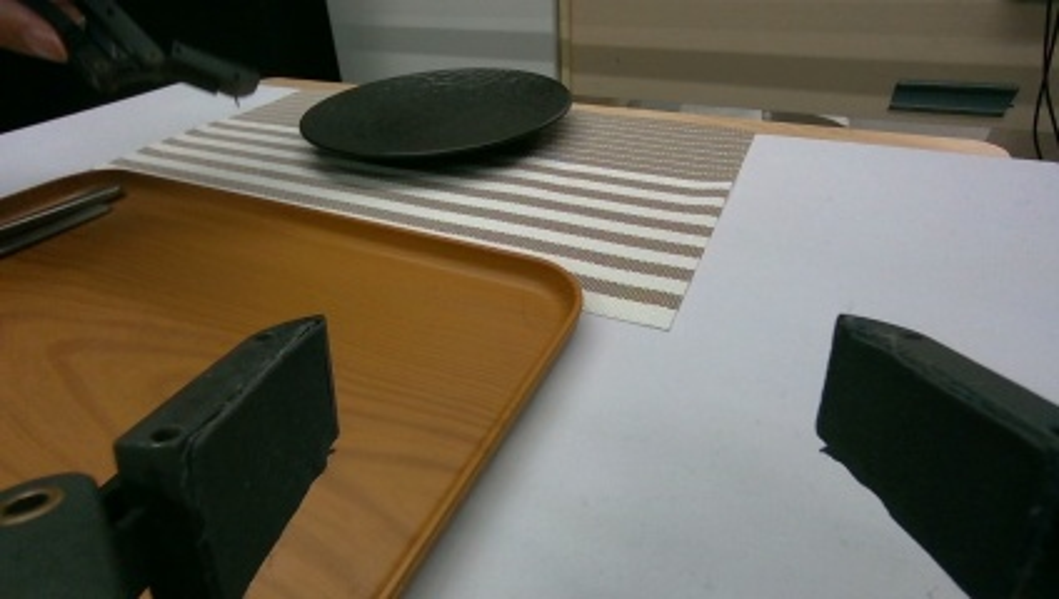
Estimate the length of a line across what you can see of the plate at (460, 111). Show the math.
Physical size ≈ 20.2 cm
Opposite edges: (300, 127), (571, 100)
Size in the image = sqrt((571 - 300)^2 + (127 - 100)^2) = 272 px
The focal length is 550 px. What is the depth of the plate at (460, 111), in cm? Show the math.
Distance from the camera = focal length * physical size / size in the image = 550 * 20.2 / 272 = 40.8 cm
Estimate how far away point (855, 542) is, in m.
0.148
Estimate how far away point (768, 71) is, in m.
1.289
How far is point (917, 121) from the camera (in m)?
1.209
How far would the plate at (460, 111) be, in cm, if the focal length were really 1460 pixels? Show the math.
Distance from the camera = focal length * physical size / size in the image = 1460 * 20.2 / 272 = 108.4 cm
